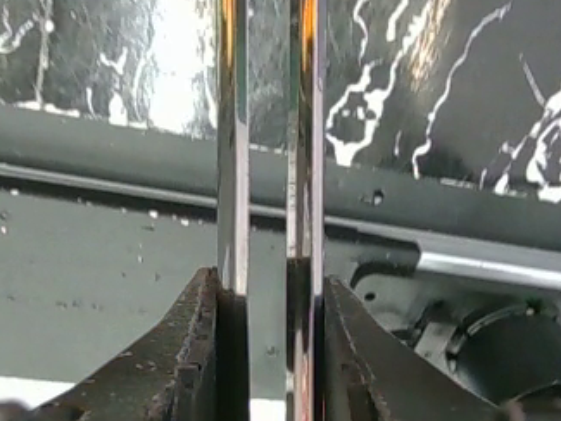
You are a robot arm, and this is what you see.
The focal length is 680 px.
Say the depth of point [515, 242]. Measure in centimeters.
Looks like 38.2 cm.
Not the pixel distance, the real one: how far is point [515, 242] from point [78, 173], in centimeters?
roughly 23.9 cm
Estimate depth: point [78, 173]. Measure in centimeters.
Roughly 32.3 cm.
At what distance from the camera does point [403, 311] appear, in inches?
Point [403, 311] sits about 14.3 in away.
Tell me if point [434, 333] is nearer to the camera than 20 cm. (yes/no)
no
